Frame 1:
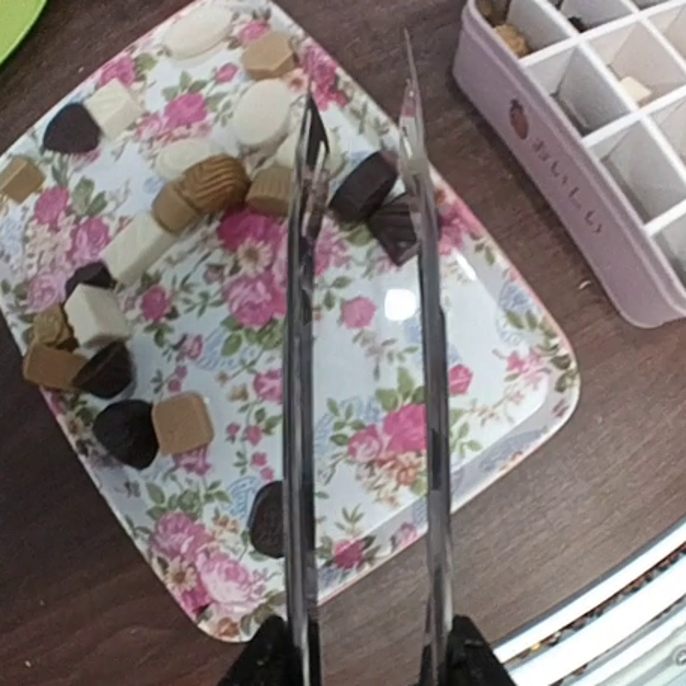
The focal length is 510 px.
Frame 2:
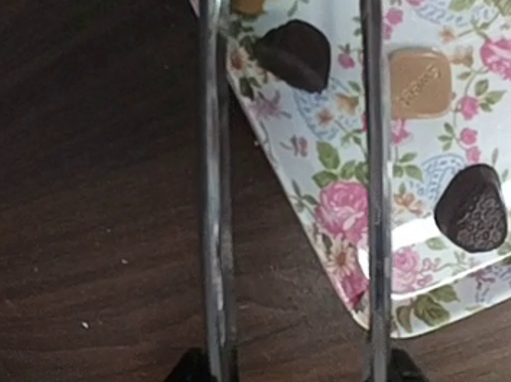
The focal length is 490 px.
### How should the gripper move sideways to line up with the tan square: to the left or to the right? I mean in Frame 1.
left

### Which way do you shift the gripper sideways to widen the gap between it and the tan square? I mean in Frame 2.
left

